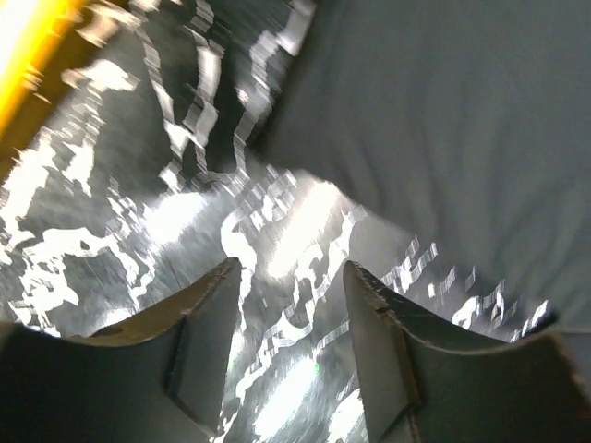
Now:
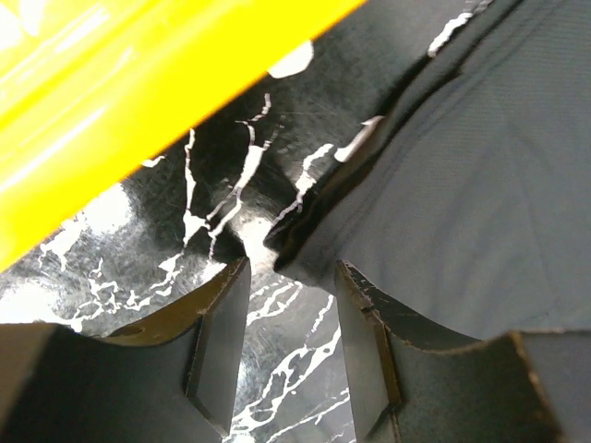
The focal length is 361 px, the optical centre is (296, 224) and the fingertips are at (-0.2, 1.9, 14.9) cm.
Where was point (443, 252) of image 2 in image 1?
[424, 127]
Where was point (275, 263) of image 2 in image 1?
[258, 158]
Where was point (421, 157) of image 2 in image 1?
[364, 27]
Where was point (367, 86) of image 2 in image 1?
out of view
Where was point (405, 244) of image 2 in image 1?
[381, 123]
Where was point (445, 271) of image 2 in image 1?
[434, 149]
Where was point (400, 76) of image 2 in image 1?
out of view
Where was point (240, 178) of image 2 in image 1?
[199, 80]
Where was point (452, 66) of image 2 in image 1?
out of view
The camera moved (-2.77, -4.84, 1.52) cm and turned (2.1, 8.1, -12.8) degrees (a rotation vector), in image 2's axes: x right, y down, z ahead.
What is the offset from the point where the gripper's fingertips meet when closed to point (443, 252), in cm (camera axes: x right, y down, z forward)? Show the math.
In image 1: (424, 127)
Lens distortion: small
Without the rotation = (424, 127) rotated by (-2.1, -8.1, 12.8) degrees = (384, 168)
Shift in y = 168 - 252 = -84 px
Pixels from centre = 168 - 224 = -56 px
Depth = (focal length * move down - pixels from centre * move ahead) / shift = (361 * (-4.84) - (-56) * 1.52) / (-84) = (-1747.24 - (-85.12)) / (-84) = -1662.12 / (-84) = 19.8 cm
Right of the camera = (x - centre x) * depth / focal length = (443 - 296) * 19.8 / 361 = 8.1 cm
Down from the camera = (y - centre y) * depth / focal length = (252 - 224) * 19.8 / 361 = 1.5 cm
From the fingertips = (right, down, depth) - fingertips = (8.1, 1.5, 19.8) - (-0.2, 1.9, 14.9) = (8.3, -0.4, 4.9) cm
Between the fingers? no
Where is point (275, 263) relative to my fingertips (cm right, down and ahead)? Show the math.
In image 1: (258, 158)
Lens distortion: small
Without the rotation = (258, 158) rotated by (-2.1, -8.1, 12.8) degrees = (221, 158)
Shift in y = 158 - 263 = -105 px
Pixels from centre = 158 - 224 = -66 px
Depth = (focal length * move down - pixels from centre * move ahead) / shift = (361 * (-4.84) - (-66) * 1.52) / (-105) = (-1747.24 - (-100.32)) / (-105) = -1646.92 / (-105) = 15.7 cm
Right of the camera = (x - centre x) * depth / focal length = (275 - 296) * 15.7 / 361 = -0.9 cm
Down from the camera = (y - centre y) * depth / focal length = (263 - 224) * 15.7 / 361 = 1.7 cm
From the fingertips = (right, down, depth) - fingertips = (-0.9, 1.7, 15.7) - (-0.2, 1.9, 14.9) = (-0.7, -0.2, 0.8) cm
Between the fingers? maybe
